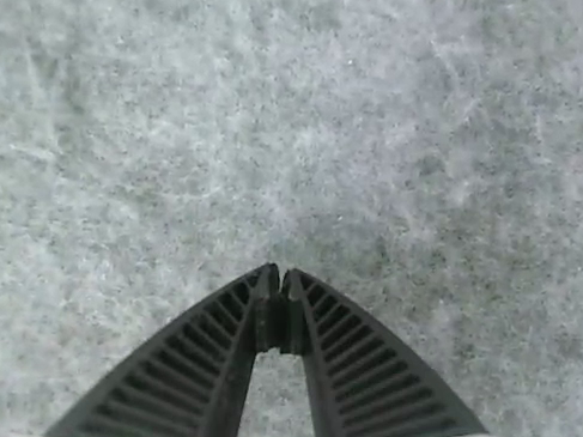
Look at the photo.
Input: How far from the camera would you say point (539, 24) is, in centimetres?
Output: Roughly 17.0 cm.
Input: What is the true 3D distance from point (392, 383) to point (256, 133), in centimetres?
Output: Roughly 8.7 cm.
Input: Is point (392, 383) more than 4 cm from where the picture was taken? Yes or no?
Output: Yes.
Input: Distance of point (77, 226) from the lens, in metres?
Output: Roughly 0.152 m.
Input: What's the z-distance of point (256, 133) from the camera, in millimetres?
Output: Roughly 158 mm.
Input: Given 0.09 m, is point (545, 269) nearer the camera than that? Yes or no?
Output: No.
